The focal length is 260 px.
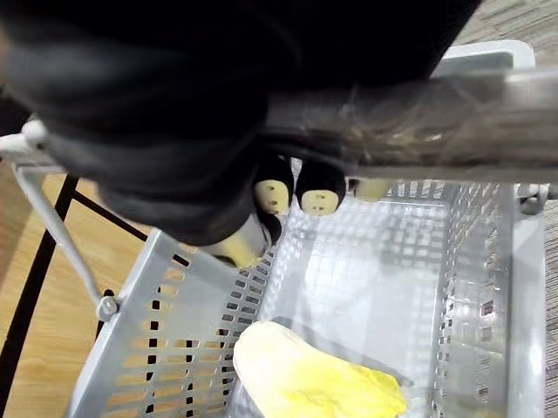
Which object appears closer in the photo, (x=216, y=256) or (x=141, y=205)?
(x=141, y=205)

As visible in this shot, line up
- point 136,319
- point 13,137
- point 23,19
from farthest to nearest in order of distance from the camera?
1. point 136,319
2. point 13,137
3. point 23,19

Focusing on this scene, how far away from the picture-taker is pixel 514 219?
0.484 feet

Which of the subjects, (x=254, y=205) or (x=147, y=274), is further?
(x=147, y=274)

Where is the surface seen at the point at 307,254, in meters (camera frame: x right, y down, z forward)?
(0.052, 0.053, 0.389)

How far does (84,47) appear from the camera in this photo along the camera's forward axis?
42mm

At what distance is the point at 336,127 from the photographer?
0.066 meters

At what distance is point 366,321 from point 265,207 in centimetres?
29.7

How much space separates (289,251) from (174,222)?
0.337 m

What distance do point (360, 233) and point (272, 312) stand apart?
6.64 inches

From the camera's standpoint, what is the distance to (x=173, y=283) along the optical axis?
265 mm

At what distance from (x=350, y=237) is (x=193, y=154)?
34.3 cm

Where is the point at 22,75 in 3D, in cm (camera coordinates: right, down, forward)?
(-4.5, -2.6, 4.6)

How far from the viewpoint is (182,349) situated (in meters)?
0.283

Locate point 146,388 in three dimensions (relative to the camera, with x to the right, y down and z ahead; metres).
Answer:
(-0.119, 0.162, 0.251)

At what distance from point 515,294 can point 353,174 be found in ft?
0.426

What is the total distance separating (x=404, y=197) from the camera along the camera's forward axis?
0.351m

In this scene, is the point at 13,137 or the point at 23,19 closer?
the point at 23,19

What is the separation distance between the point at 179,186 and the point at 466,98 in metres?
0.064

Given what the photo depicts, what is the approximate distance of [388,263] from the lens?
34.3cm

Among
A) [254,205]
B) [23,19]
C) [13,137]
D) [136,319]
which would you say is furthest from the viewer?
[136,319]

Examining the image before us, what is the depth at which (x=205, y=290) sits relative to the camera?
301 millimetres

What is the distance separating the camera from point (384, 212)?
36.5 cm
